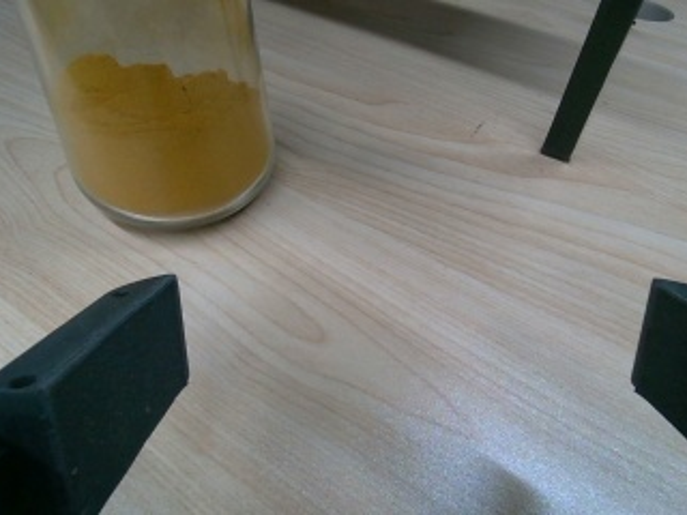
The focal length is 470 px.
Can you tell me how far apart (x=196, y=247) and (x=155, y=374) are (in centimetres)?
6.4

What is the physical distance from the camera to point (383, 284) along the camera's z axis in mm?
128

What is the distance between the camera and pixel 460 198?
151mm

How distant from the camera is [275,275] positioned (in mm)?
128

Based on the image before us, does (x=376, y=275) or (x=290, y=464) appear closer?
(x=290, y=464)

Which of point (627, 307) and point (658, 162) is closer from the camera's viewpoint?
point (627, 307)

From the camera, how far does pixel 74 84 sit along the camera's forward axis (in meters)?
0.107

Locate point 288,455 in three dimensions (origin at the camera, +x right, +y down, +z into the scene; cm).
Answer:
(-1.1, 4.2, 9.8)

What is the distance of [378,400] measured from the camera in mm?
107

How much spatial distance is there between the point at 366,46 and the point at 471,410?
17.3 centimetres

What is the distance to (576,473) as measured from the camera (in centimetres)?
9.8

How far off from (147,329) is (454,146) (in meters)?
0.130

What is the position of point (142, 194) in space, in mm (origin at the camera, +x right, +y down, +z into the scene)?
(-52, -17, 125)

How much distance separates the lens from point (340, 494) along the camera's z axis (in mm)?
94

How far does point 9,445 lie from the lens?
0.172ft

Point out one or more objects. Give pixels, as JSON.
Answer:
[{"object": "glass jar", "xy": [159, 106]}]

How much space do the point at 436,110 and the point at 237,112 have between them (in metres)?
0.091

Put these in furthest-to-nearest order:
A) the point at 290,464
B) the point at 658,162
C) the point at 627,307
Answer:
the point at 658,162
the point at 627,307
the point at 290,464
